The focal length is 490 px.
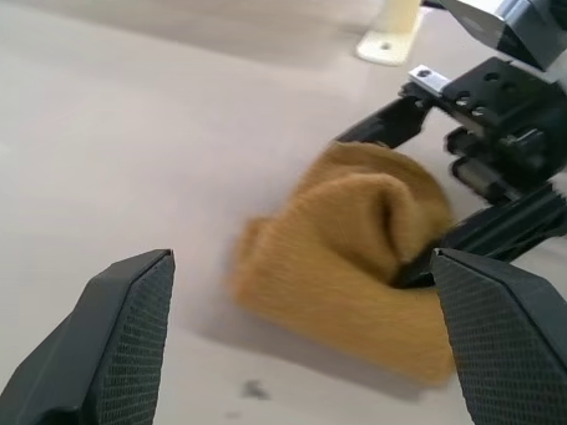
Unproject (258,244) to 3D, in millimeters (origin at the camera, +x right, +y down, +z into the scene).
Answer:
(-10, 13, 188)

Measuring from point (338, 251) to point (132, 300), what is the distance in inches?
4.71

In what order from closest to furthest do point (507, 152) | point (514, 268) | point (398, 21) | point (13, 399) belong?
point (13, 399)
point (514, 268)
point (507, 152)
point (398, 21)

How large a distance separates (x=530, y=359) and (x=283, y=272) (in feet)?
0.381

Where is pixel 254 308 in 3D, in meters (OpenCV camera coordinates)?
(-0.011, 0.035, 0.179)

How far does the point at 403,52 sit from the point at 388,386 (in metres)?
0.344

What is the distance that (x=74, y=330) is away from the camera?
0.068 metres

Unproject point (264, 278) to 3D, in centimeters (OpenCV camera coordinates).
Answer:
(-0.7, 2.5, 18.1)

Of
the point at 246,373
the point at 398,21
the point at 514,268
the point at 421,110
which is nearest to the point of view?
the point at 514,268

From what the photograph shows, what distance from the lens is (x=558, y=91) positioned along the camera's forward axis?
19.7 cm

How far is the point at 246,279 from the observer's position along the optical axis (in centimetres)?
18.3

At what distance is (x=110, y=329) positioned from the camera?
0.068 meters

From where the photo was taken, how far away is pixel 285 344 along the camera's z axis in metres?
0.173

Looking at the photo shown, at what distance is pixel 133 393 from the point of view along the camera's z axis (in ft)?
0.237

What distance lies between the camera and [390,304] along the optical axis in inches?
6.87

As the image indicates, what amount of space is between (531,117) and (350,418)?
0.134m

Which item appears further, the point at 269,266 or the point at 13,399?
the point at 269,266

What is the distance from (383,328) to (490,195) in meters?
0.081

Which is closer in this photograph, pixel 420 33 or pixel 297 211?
pixel 297 211

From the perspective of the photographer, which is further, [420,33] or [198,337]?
[420,33]

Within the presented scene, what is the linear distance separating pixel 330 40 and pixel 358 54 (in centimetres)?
3.8

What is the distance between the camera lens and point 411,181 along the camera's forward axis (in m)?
0.215

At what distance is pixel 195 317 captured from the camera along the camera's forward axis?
17.7cm
